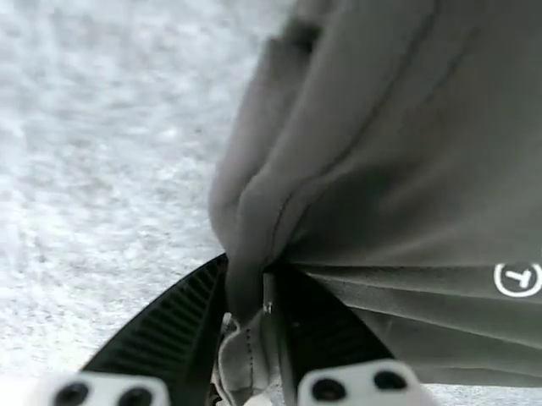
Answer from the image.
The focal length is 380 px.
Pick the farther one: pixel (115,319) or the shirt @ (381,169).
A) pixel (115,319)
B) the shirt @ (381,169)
A
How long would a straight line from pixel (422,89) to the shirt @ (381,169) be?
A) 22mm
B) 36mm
A
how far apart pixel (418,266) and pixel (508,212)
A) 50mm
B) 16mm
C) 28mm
C
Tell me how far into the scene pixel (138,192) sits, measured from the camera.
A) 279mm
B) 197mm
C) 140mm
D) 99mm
D
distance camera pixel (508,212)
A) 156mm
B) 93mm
B
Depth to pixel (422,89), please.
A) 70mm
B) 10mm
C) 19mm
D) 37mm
A
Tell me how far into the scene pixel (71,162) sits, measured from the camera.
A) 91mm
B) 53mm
A
